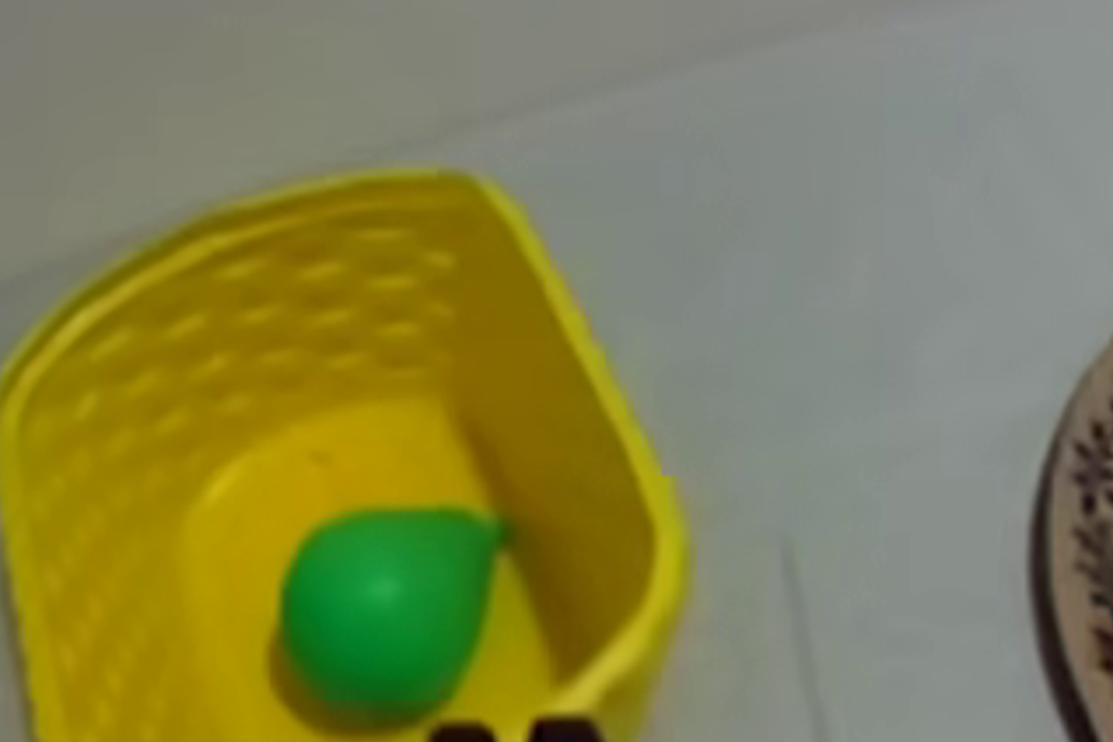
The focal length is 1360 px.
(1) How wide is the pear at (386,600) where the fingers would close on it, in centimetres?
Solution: 6.8 cm
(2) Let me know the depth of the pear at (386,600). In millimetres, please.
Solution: 441 mm
